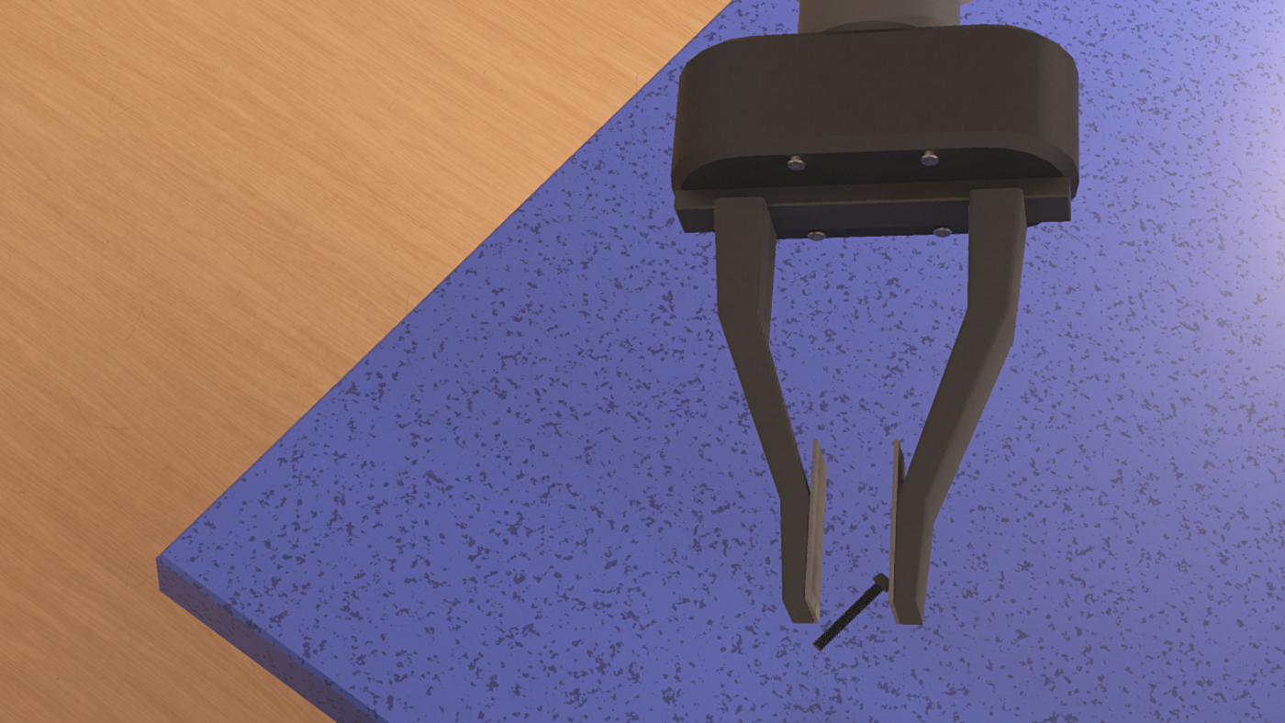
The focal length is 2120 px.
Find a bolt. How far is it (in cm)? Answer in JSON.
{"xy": [853, 611], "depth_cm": 50.8}
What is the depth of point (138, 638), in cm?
169.3
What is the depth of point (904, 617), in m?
0.51
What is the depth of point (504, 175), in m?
2.01
